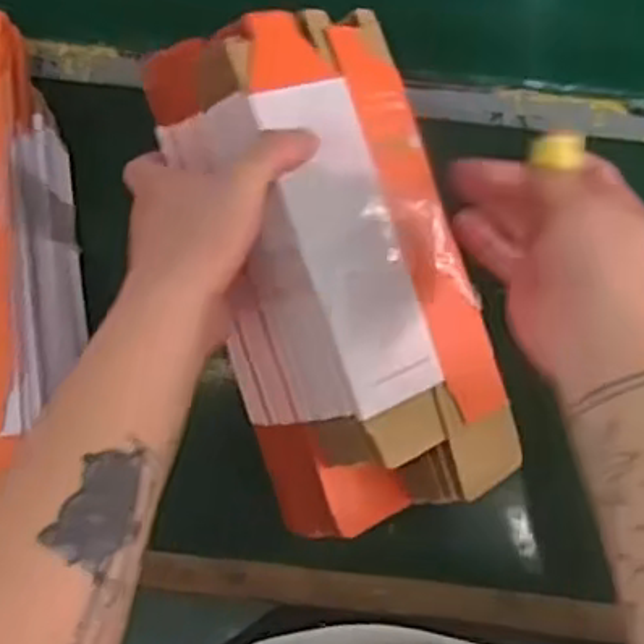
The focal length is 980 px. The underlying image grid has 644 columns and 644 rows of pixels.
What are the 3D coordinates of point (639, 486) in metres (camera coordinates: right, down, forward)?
(0.134, 0.069, 0.405)

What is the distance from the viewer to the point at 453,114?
2.116ft

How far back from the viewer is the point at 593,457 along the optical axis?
0.425 metres

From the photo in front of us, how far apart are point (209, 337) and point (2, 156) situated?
198 millimetres

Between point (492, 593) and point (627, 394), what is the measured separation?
0.266m

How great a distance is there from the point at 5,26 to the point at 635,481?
0.440 metres

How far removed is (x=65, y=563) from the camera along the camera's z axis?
38.9cm

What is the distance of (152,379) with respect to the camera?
0.438 meters

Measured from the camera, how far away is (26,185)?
1.957 ft

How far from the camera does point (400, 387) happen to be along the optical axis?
0.523 m

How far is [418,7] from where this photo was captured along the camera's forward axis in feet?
2.606

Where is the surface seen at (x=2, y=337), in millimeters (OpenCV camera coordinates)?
(-177, 8, 570)

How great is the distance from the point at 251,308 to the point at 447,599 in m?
0.237

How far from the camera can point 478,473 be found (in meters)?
0.552

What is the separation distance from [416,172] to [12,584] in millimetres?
305

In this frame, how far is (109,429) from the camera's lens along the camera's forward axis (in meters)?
0.420

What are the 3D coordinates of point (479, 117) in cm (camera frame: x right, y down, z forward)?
(10.6, -13.7, 64.5)

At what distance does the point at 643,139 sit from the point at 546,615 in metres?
0.313
